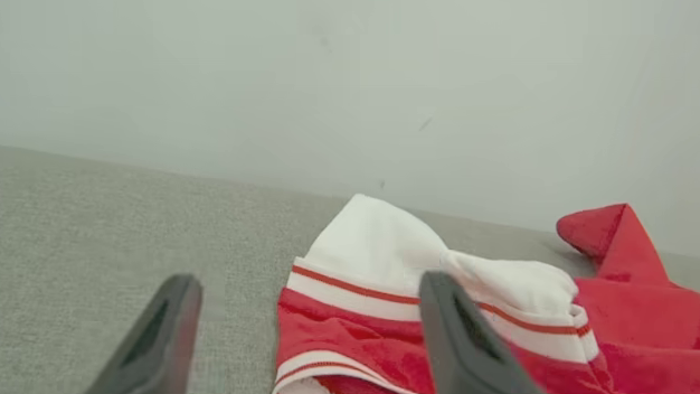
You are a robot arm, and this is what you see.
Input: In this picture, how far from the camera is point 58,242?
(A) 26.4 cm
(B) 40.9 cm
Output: (A) 26.4 cm
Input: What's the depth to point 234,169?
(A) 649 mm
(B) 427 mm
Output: (A) 649 mm
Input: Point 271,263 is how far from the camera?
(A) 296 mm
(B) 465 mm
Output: (A) 296 mm
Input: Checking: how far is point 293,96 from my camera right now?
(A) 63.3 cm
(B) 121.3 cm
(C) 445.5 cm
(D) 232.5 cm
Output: (A) 63.3 cm
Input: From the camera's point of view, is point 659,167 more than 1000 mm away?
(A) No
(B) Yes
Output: (A) No
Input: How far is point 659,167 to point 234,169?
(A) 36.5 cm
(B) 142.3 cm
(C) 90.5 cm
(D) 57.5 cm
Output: (D) 57.5 cm
